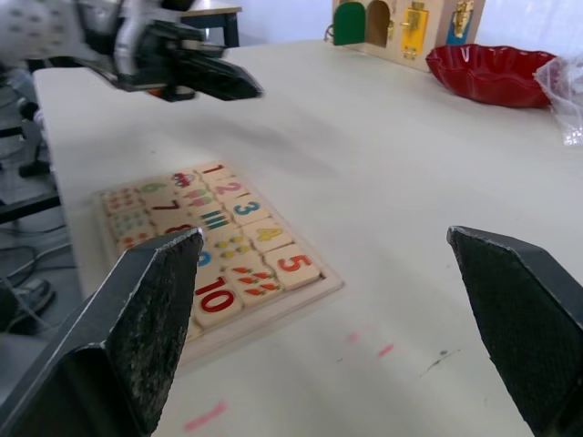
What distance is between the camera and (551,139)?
0.41 meters

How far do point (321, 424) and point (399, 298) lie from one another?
0.305 feet

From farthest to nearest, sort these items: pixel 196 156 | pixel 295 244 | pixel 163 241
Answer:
1. pixel 196 156
2. pixel 295 244
3. pixel 163 241

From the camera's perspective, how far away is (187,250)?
91 millimetres

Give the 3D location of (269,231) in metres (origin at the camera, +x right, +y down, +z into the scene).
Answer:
(-0.017, 0.011, 0.268)

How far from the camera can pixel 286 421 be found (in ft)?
0.55

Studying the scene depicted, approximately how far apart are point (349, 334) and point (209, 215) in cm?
14.5

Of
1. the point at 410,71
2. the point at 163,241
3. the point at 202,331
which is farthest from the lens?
the point at 410,71

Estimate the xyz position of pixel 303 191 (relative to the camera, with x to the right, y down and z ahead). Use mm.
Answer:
(11, -24, 319)

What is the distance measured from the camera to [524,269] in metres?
0.07

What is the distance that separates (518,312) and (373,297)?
156 millimetres

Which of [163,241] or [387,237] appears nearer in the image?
[163,241]

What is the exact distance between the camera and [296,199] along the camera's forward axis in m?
0.31

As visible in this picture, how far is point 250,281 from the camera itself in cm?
22.9

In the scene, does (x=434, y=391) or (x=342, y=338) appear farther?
(x=342, y=338)

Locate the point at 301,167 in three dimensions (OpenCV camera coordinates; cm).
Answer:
(1.0, -5.1, 35.5)

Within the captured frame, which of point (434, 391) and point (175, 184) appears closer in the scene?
point (434, 391)

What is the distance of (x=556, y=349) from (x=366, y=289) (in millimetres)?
169

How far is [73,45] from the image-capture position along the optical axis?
11.82 inches

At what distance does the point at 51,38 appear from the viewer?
29.4 centimetres

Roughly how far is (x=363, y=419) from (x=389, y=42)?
2.241 ft

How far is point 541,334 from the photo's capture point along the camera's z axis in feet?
0.21
